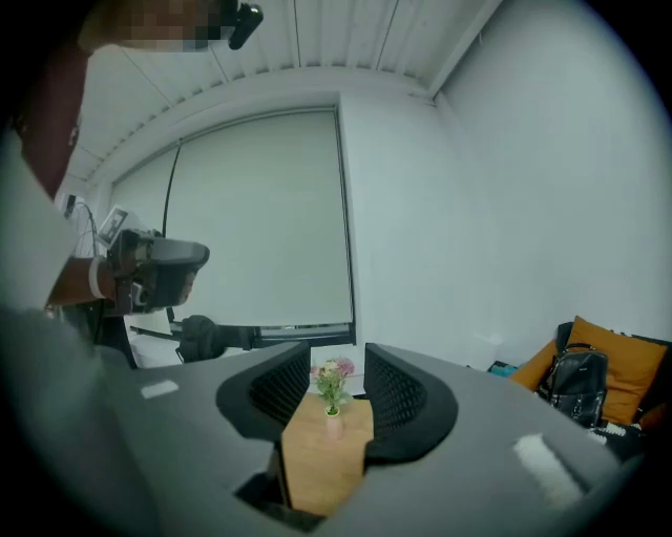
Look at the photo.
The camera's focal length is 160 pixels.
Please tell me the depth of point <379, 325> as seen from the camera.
around 94.3cm

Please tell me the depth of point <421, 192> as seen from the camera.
around 96.6cm

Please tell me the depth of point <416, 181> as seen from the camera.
around 96.5cm

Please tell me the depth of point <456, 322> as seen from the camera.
around 97.7cm

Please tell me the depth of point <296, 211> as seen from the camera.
around 110.8cm

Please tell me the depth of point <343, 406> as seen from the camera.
around 52.5cm

